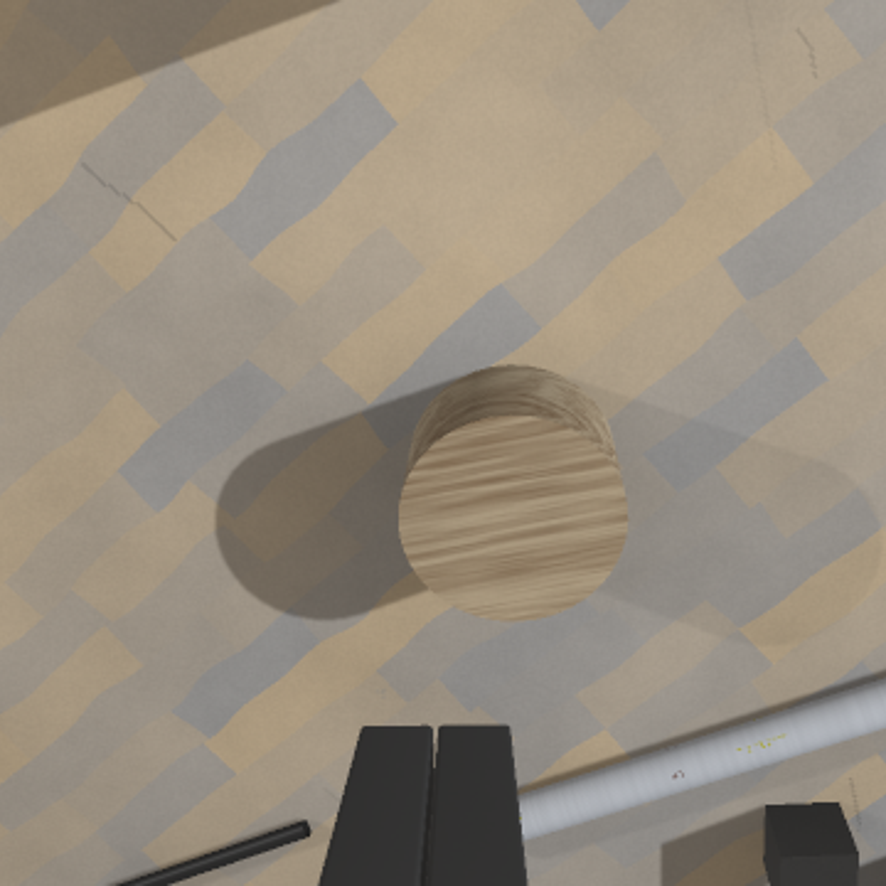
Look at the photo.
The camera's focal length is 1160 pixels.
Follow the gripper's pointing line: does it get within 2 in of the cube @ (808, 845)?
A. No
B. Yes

A

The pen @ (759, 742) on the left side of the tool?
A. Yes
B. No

B

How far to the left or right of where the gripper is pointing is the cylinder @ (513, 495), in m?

Right by 0.011 m

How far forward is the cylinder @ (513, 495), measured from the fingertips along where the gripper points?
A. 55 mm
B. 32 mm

A

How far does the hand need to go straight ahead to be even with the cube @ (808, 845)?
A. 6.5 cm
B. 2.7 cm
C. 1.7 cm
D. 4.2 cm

A

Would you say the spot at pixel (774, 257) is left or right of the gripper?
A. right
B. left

A

